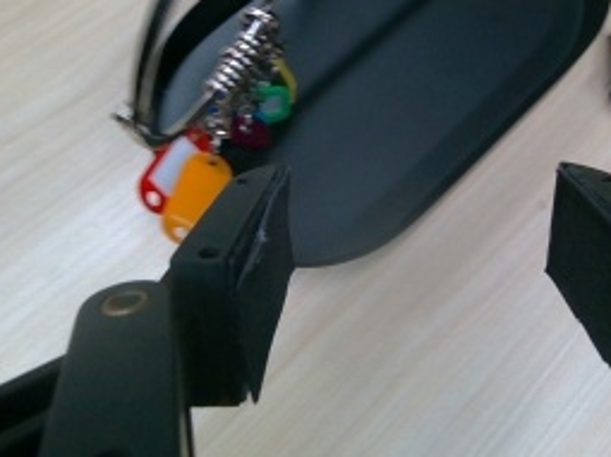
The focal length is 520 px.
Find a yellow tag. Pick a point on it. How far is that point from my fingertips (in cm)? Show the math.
Where the fingertips would meet: at (416, 204), depth ≈ 11.4 cm
Yellow tag: at (207, 175), depth ≈ 22.6 cm
Ahead = object depth - fingertip depth = 22.6 - 11.4 = 11.2 cm
Right of the fingertips ≈ -8.1 cm
Down from the fingertips ≈ -0.5 cm
Distance = sqrt(ahead^2 + right^2 + down^2) = sqrt(11.2^2 + (-8.1)^2 + (-0.5)^2) = 13.8 cm
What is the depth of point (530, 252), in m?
0.30
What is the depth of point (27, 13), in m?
0.26
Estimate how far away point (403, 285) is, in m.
0.28
